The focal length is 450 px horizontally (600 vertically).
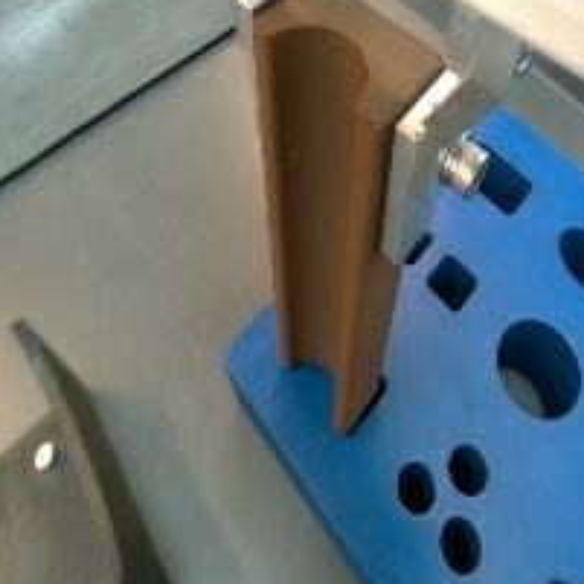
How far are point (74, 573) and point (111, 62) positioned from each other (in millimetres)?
305

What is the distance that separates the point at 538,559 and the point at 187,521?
18.8 centimetres

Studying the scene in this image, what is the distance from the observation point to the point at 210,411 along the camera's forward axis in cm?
29.8

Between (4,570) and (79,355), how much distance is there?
0.332 ft

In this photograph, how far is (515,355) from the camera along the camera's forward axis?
276mm

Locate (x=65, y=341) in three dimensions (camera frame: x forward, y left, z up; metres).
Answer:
(0.325, 0.158, -0.026)

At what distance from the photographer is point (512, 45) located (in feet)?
0.28

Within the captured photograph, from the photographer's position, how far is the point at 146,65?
1.345 feet

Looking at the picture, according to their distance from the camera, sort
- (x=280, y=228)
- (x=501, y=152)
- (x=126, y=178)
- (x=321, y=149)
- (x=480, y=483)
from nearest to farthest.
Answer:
(x=321, y=149) → (x=280, y=228) → (x=480, y=483) → (x=501, y=152) → (x=126, y=178)

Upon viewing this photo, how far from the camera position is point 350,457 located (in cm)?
23.0

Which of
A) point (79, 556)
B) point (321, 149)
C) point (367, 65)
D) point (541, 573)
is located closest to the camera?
point (367, 65)

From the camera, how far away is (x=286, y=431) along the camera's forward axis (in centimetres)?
23.8

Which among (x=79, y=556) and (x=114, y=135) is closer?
(x=79, y=556)

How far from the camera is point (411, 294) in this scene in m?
0.26

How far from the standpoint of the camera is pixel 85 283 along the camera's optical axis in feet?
1.12

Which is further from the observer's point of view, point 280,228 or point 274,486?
point 274,486

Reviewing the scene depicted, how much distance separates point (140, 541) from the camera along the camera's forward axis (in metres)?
0.25

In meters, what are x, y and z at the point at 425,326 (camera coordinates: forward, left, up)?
(0.253, -0.076, -0.015)

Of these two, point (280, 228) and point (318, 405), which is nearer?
point (280, 228)

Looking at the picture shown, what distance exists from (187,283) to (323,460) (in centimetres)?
15.5

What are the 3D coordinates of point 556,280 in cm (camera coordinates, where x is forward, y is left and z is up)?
(25.7, -15.5, 0.5)

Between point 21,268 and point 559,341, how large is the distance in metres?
0.37

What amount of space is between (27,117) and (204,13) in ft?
0.56
